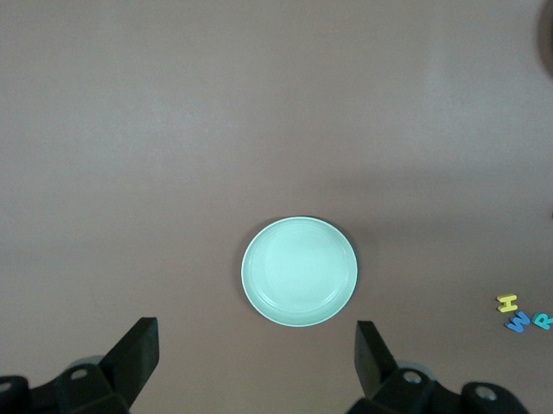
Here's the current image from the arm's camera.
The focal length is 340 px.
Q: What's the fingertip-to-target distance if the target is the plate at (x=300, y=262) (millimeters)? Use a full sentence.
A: Distance from the claw tips to the plate at (x=300, y=262) is estimated at 431 mm.
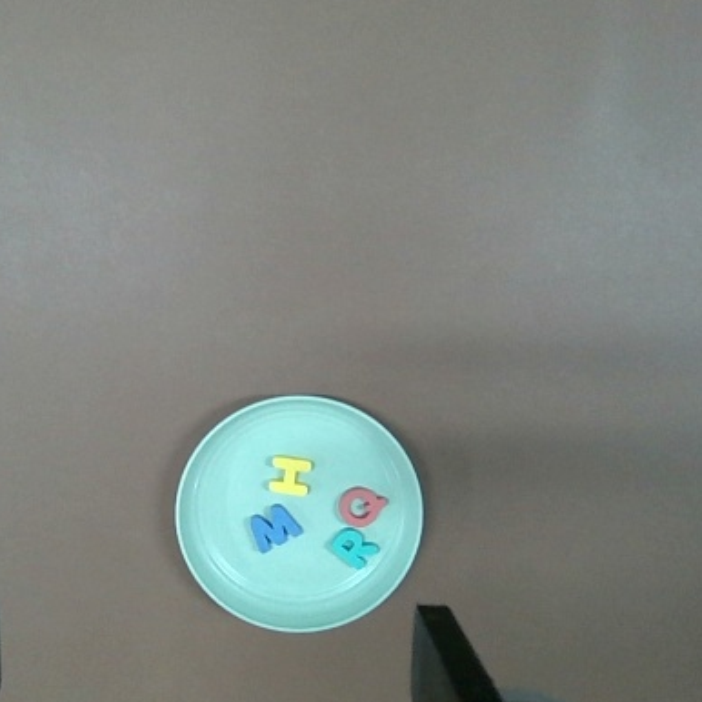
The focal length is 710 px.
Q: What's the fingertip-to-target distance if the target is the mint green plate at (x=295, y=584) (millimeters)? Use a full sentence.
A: Distance from the claw tips to the mint green plate at (x=295, y=584) is estimated at 450 mm.
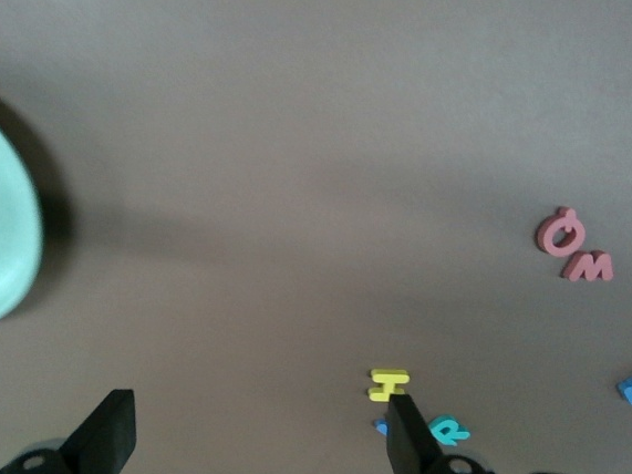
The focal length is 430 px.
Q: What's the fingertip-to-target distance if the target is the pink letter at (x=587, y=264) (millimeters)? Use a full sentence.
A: Distance from the claw tips to the pink letter at (x=587, y=264) is estimated at 307 mm.
